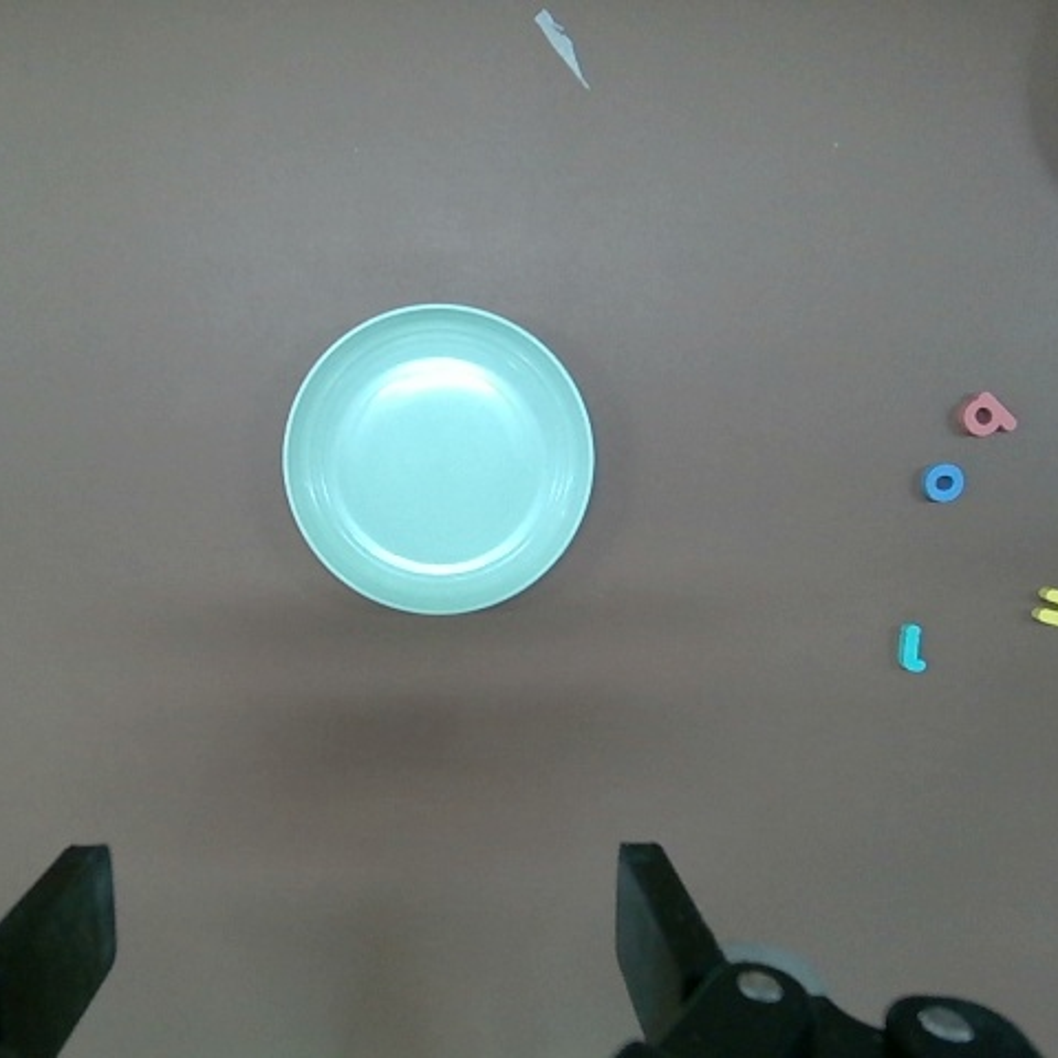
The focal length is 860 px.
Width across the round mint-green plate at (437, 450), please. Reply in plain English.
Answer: Best guess: 19.6 centimeters.
